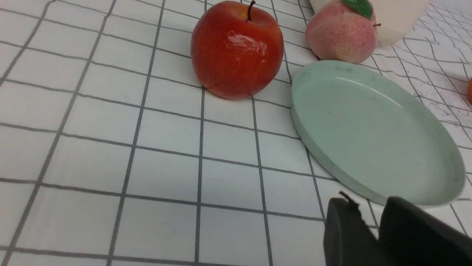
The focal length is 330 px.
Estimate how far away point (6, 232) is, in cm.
16.6
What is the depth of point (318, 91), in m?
0.349
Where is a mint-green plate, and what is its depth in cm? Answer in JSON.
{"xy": [368, 122], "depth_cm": 34.8}
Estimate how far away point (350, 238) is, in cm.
9.0
